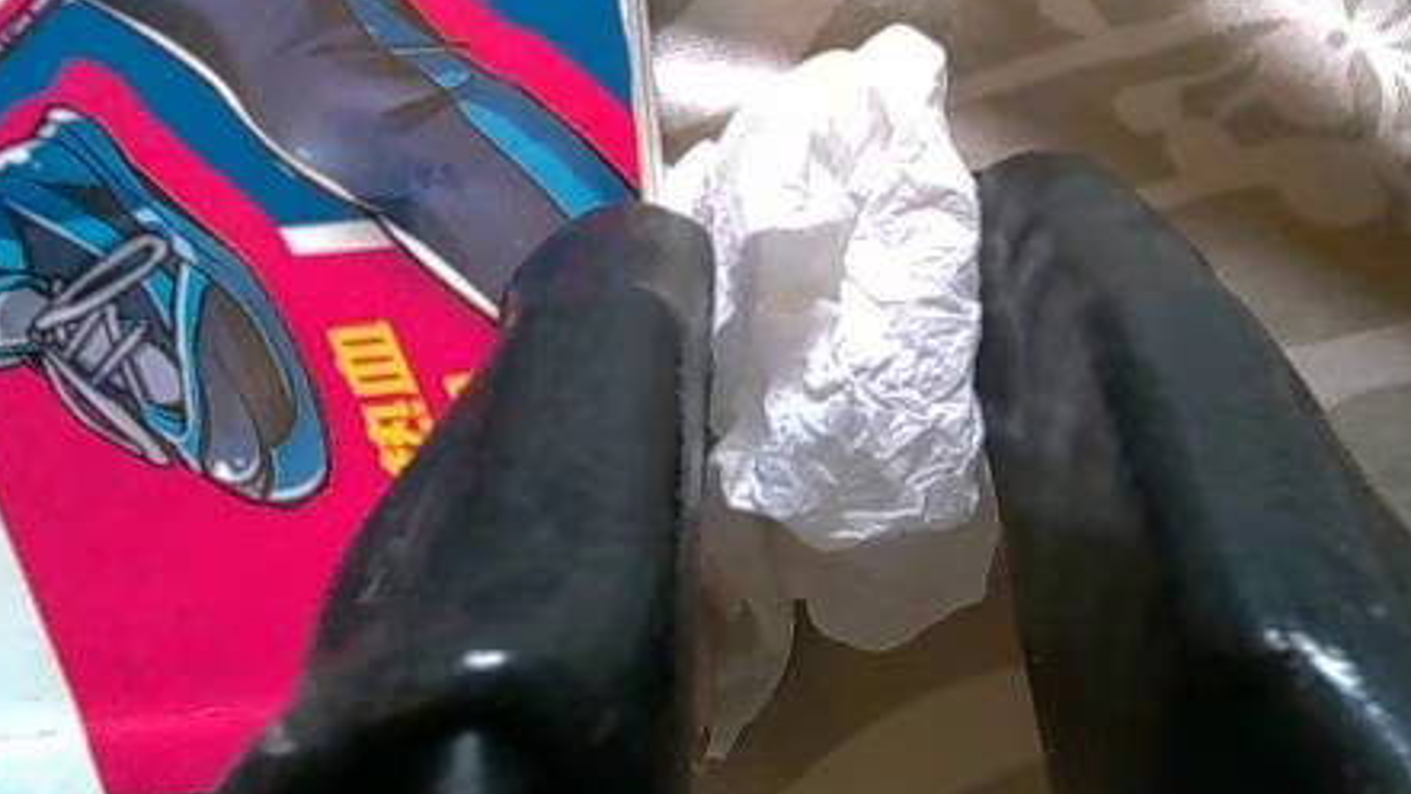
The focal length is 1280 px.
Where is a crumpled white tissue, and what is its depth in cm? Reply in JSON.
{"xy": [836, 318], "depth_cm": 10.5}
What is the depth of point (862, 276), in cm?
10.7
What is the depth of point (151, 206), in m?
0.11
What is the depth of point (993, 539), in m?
0.11
